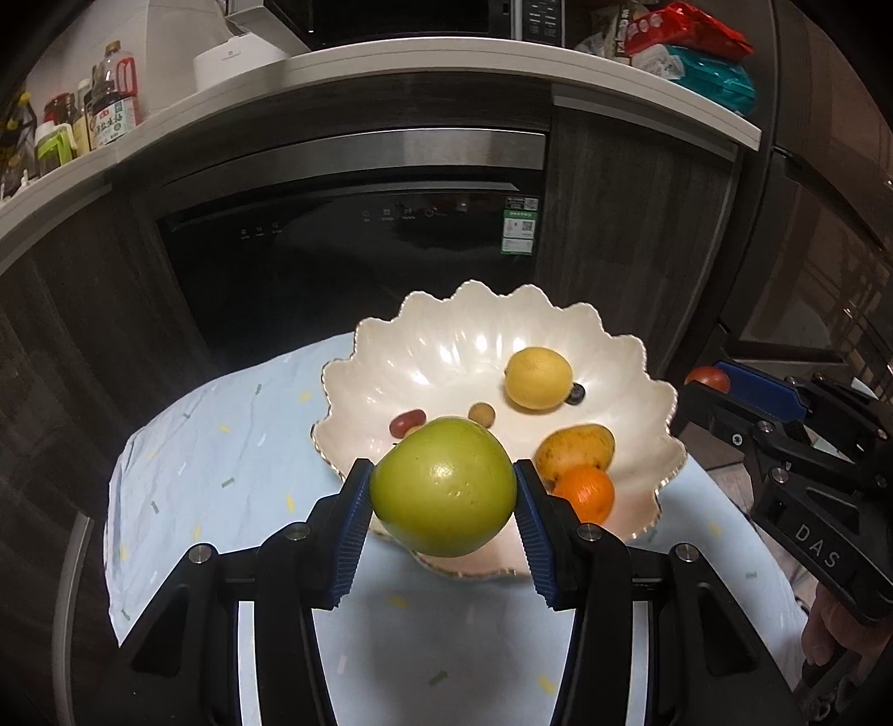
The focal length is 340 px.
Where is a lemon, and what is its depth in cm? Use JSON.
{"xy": [538, 378], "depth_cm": 27.8}
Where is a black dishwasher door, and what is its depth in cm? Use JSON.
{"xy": [357, 257], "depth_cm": 45.6}
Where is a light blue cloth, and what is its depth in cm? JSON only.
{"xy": [222, 463], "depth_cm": 27.0}
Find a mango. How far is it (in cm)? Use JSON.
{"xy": [575, 448], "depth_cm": 23.8}
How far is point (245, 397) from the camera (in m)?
0.329
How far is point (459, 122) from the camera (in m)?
0.323
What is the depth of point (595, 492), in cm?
19.8
